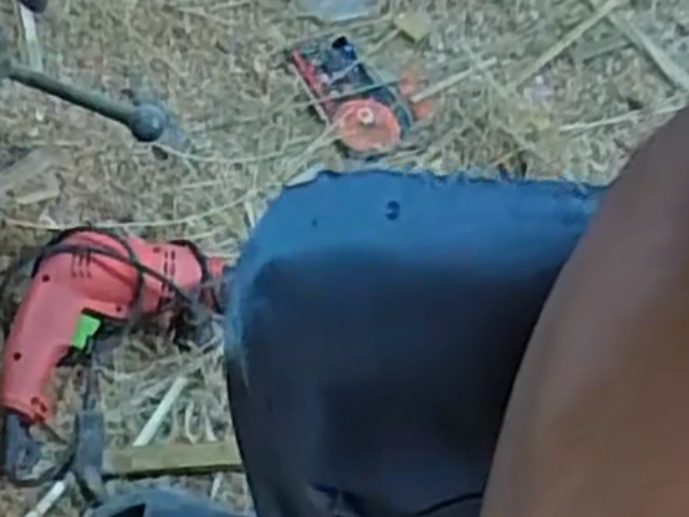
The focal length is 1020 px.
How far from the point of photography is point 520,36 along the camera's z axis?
46.58 inches

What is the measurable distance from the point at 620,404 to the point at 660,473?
0.080 ft

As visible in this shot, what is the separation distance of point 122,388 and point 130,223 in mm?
180

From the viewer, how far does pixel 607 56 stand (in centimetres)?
117.0

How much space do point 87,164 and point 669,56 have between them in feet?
2.085

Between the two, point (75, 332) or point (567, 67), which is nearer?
point (75, 332)

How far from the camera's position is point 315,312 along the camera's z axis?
380mm

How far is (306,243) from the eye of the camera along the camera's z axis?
378mm

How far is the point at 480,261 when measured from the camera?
38.2 centimetres

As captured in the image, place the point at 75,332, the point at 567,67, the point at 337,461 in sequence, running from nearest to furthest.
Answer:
the point at 337,461
the point at 75,332
the point at 567,67

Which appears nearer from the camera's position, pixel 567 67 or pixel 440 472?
pixel 440 472

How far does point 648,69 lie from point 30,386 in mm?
742

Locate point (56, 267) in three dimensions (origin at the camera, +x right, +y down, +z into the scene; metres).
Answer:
(-0.240, 0.007, 0.823)

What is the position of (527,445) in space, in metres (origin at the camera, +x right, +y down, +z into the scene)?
(0.053, 0.056, 0.316)

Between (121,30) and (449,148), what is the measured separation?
1.235 ft

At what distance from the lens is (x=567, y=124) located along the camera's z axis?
3.623ft

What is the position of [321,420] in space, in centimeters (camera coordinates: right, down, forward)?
(-0.9, 6.0, 37.7)

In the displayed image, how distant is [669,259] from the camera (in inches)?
12.57

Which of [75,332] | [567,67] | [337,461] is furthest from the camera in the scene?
[567,67]

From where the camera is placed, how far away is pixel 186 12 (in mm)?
1145

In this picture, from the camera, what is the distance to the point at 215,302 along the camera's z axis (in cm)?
88.9

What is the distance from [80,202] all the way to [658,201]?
0.714 meters
